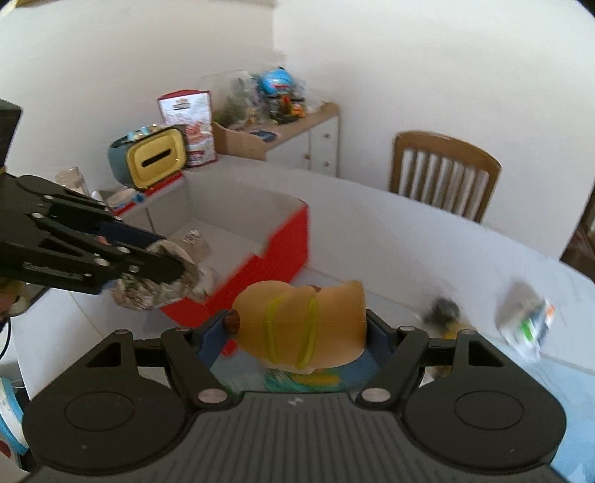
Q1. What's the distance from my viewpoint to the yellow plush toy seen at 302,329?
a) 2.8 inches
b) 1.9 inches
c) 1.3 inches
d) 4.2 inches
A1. d

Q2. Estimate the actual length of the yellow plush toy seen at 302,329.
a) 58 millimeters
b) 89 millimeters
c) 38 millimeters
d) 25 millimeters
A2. a

